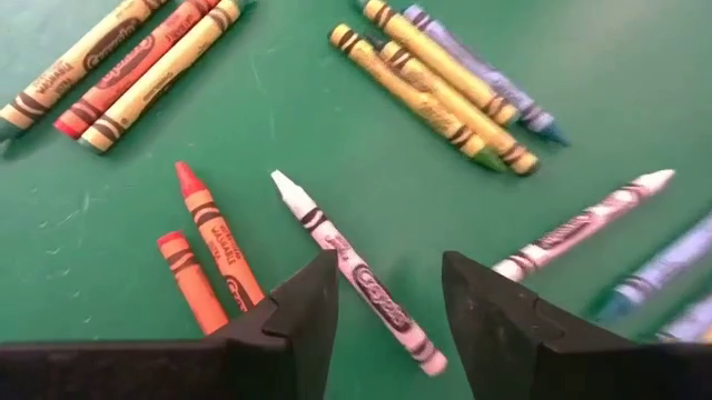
Distance the end effector must still advance to draw even with the yellow-brown crayon at [115, 28]? A rough figure will do.
2 in.

you're the gripper. is the white crayon at [404, 328] less than 1.7 in from your fingertips? Write 1 for yes and 0 for no.
1

Exercise: find the lateral displacement from the fingertips to the red-orange crayon at [186, 270]. A rough figure will do.
Left by 3 in.

